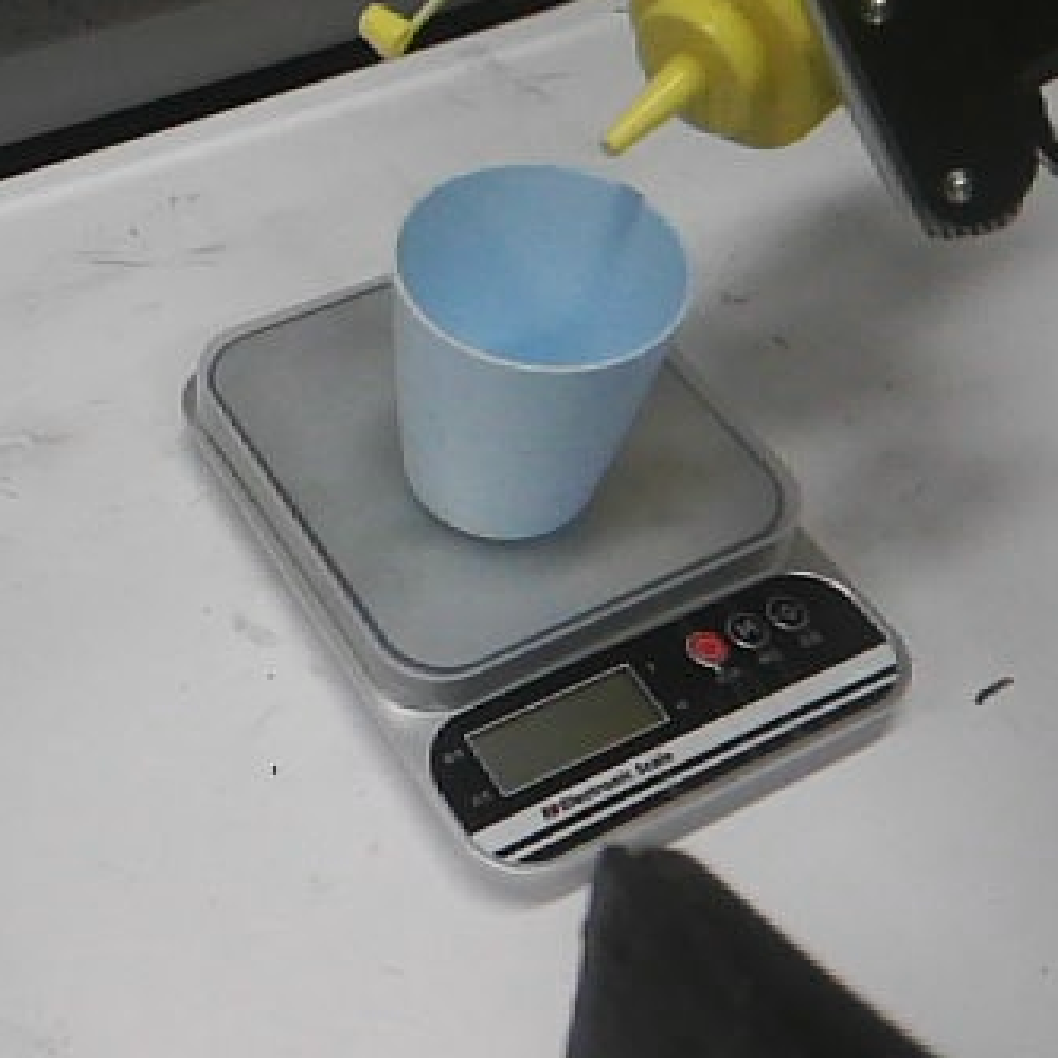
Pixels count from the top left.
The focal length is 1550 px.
how wide the pale blue cup is, in inches? A rough figure will do. Leave out the unit. Answer: 3
how long the pale blue cup in real life
Use inches. A rough figure will do. Leave out the unit. Answer: 4
Measure the scale at (630, 671) to the pale blue cup at (538, 274), straight line. Use inches. A rough figure will do. Leave out the unit. Answer: 4
